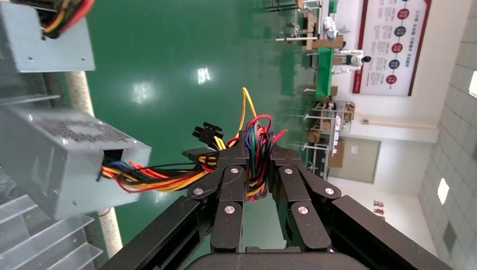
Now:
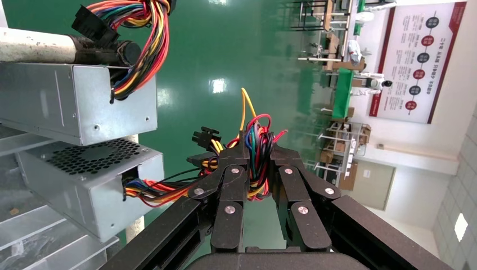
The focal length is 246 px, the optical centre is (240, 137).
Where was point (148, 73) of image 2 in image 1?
[75, 16]
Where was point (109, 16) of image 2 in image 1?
out of view
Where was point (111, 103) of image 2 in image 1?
[43, 40]
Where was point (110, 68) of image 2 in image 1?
[38, 9]
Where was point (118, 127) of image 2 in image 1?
[53, 62]
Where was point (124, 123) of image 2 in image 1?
[58, 59]
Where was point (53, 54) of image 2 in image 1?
out of view
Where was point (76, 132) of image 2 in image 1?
[12, 61]
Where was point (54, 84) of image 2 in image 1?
out of view
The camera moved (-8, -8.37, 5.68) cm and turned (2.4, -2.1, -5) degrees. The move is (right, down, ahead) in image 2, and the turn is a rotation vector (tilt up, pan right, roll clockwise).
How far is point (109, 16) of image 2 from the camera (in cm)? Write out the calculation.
Match in image 1: out of view, so can't triangulate
Estimated depth: about 22.7 cm
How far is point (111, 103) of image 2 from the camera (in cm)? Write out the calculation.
Match in image 1: (43, 40)
Lens distortion: small
Without the rotation = (43, 40) rotated by (-2.4, 2.1, 5) degrees = (69, 39)
Shift in y = 39 - 103 = -64 px
Pixels from centre = 39 - 137 = -98 px
Depth = (focal length * move down - pixels from centre * move ahead) / shift = (246 * (-8.37) - (-98) * 5.68) / (-64) = (-2059.02 - (-556.64)) / (-64) = -1502.38 / (-64) = 23.5 cm
